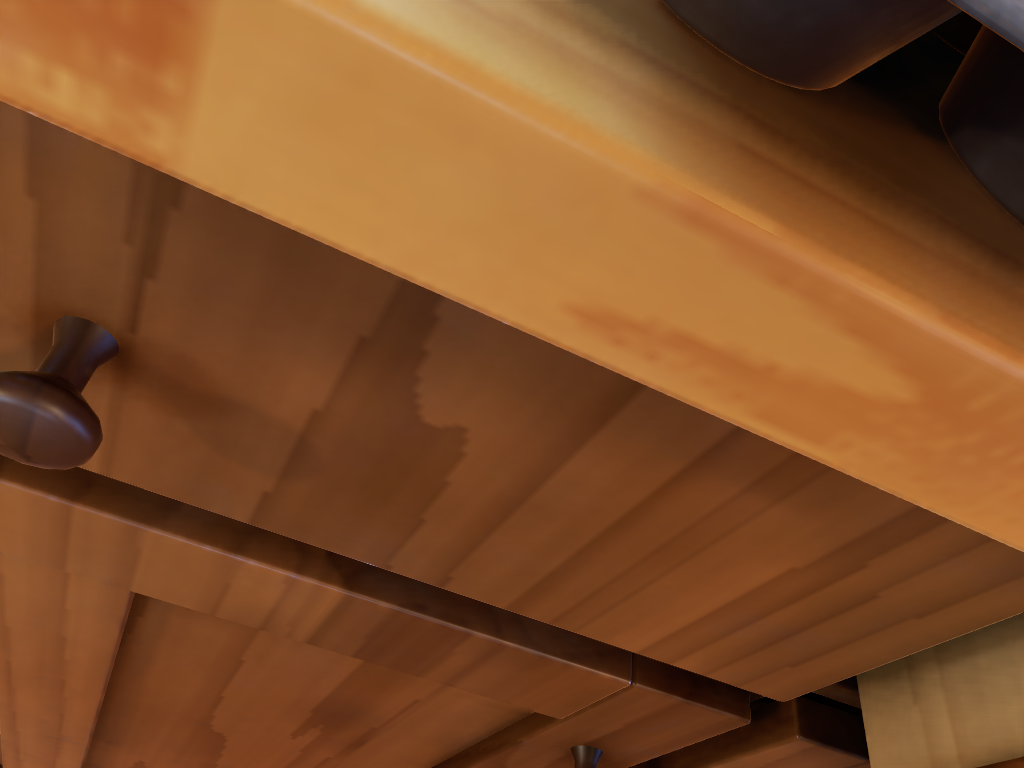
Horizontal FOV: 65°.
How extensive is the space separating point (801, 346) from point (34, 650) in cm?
39.8

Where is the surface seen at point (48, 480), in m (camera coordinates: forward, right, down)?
(0.265, -0.154, 0.032)

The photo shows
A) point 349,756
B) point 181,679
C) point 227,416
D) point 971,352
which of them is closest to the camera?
point 971,352

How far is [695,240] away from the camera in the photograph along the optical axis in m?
0.115

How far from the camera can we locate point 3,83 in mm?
110

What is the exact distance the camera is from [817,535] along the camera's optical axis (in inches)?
8.98

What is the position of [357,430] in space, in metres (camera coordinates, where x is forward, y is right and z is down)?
(0.217, -0.042, 0.013)

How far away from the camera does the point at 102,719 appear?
0.499 m

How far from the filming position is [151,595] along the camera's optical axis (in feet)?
1.025

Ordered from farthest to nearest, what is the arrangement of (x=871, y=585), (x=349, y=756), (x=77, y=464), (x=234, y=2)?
1. (x=349, y=756)
2. (x=871, y=585)
3. (x=77, y=464)
4. (x=234, y=2)

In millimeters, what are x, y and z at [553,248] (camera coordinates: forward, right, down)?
(120, 6, -20)

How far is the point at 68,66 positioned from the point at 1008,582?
0.859ft

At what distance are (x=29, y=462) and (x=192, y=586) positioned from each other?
0.133 metres

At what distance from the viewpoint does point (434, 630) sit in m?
0.305

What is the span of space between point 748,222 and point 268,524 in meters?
0.200

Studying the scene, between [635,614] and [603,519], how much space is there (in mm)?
63

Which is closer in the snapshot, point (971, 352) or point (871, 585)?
point (971, 352)

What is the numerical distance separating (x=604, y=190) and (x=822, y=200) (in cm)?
3.9

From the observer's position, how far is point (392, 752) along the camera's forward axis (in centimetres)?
47.6

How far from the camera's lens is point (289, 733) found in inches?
18.58

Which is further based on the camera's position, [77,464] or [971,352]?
[77,464]

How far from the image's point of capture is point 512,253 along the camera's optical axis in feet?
0.398

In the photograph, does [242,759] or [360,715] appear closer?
[360,715]
